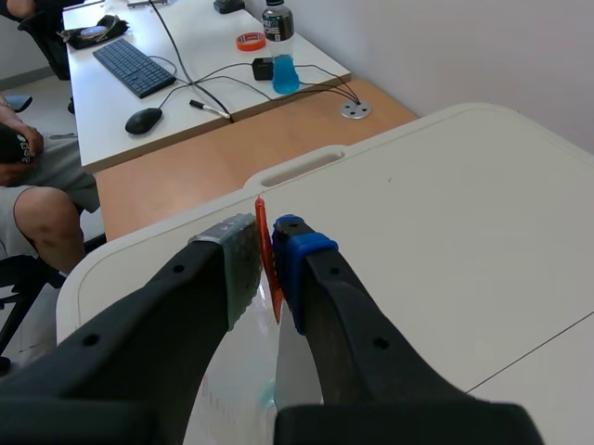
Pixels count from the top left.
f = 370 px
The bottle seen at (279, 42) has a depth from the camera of 83.4 centimetres.
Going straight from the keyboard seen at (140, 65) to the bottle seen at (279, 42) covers 49.0 centimetres.
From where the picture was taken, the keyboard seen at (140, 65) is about 106.8 centimetres away.
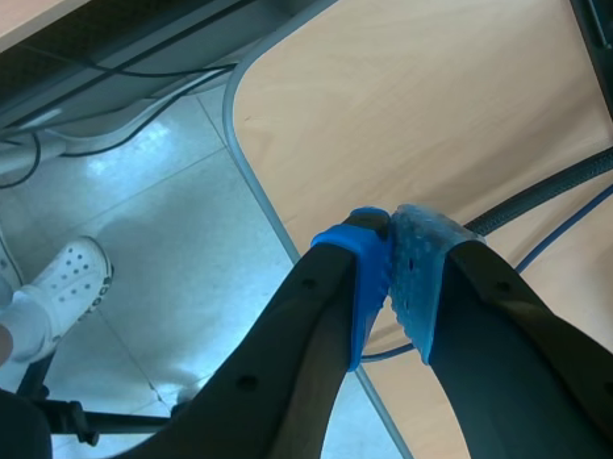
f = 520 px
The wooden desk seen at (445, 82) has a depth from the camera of 33.3 centimetres.
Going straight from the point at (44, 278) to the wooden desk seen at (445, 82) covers 96.0 centimetres.
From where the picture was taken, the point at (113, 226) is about 114.4 centimetres away.
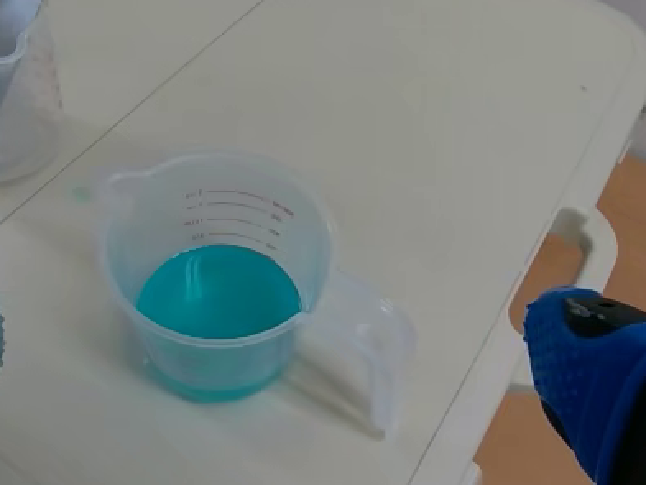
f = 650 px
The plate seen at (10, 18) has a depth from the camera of 33.2 centimetres.
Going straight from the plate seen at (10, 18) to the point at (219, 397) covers 21.8 centimetres.
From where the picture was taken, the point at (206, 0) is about 47.9 centimetres away.
